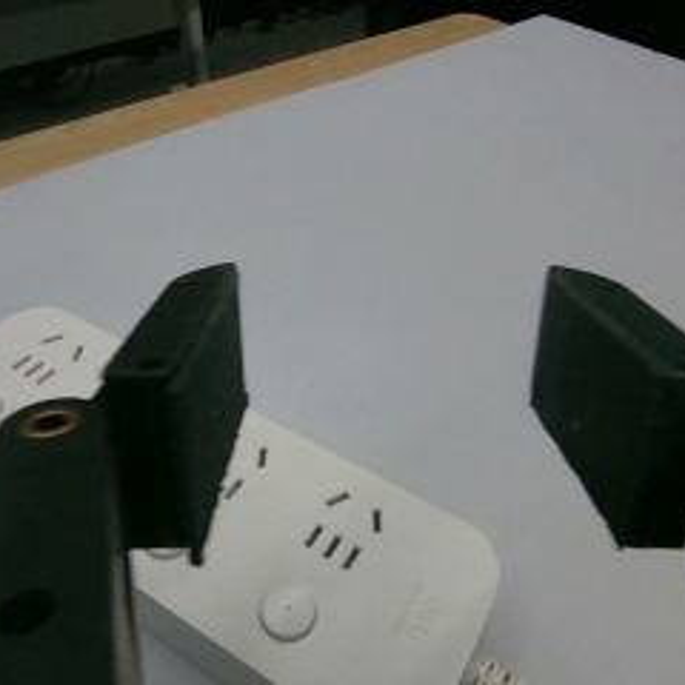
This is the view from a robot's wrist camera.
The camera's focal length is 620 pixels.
What's the distance to the power strip near column 341, row 589 from the camera position, in centimeters?

16.9

What's the grasp width for the round switch button near column 292, row 606, in centimeters?

1.3

How far does the round switch button near column 292, row 606 lie from the point of view of this shot, in centimeters?

16.3

